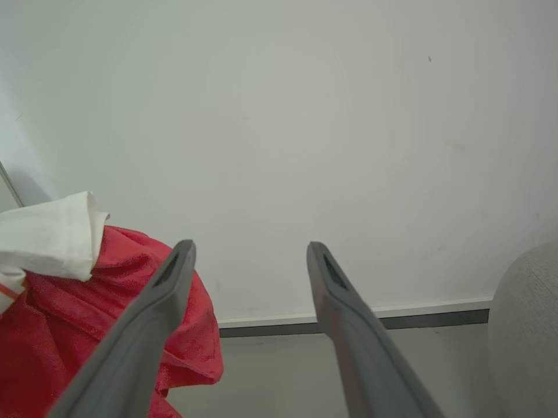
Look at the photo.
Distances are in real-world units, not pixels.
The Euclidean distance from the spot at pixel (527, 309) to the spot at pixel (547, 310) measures 3 centimeters.
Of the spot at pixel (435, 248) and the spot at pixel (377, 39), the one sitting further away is the spot at pixel (435, 248).
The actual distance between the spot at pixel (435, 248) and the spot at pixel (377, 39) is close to 44 centimeters.
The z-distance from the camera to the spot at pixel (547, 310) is 31 centimeters.
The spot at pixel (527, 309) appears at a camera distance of 34 centimeters.
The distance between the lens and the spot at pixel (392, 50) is 54 centimeters.
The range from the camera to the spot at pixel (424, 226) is 64 centimeters.
